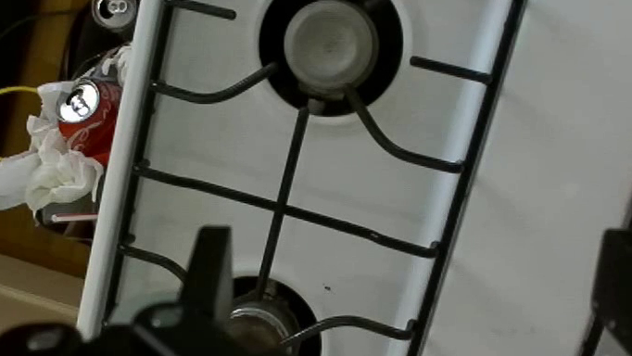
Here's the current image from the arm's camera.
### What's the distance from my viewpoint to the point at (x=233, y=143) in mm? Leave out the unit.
490

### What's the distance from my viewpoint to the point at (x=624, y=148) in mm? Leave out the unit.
434

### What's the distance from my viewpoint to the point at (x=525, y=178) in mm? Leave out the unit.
446

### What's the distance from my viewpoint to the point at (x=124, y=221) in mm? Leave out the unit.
492

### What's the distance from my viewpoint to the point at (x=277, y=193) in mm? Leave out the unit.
494

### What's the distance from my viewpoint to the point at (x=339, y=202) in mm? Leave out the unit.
488

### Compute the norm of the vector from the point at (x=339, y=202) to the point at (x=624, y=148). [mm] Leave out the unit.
187

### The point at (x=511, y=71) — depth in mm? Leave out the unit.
439

